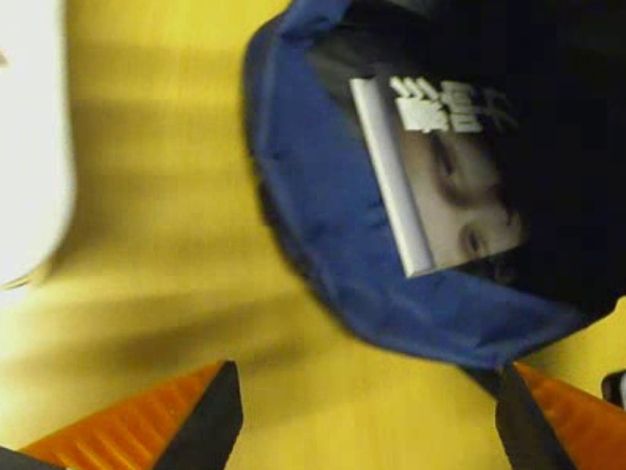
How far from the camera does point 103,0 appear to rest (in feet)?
0.874

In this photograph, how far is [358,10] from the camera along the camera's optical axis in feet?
1.084

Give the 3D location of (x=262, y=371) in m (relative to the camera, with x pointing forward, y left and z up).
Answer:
(0.298, 0.032, -0.095)

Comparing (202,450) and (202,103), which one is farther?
(202,103)

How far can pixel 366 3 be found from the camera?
0.331 meters

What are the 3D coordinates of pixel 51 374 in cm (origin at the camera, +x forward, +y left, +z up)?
(23.9, 14.3, -8.9)

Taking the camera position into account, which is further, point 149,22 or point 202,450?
point 149,22

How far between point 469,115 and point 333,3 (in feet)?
0.449

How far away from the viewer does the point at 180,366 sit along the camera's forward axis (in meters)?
0.275

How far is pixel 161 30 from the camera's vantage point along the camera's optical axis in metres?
0.287

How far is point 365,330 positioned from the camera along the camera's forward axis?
0.281 meters

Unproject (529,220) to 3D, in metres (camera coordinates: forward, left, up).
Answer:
(0.350, -0.159, 0.010)

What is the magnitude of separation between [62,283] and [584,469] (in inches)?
9.90

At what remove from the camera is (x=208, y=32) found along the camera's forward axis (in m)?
0.305

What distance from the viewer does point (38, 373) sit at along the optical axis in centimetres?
23.6

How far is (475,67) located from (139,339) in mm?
336

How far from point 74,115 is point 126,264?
0.324 feet

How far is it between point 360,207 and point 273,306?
3.44 inches

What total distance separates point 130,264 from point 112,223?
2.7 centimetres

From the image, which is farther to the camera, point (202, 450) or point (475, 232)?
point (475, 232)

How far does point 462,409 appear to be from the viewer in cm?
37.4
